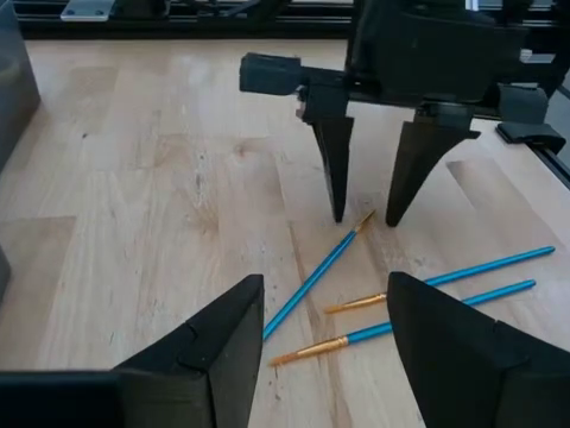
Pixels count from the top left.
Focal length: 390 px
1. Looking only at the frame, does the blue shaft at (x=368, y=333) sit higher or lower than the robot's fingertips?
lower
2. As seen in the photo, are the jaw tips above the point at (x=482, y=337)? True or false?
true
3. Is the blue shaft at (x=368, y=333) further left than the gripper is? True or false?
false
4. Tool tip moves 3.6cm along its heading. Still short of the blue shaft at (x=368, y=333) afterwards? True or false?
true
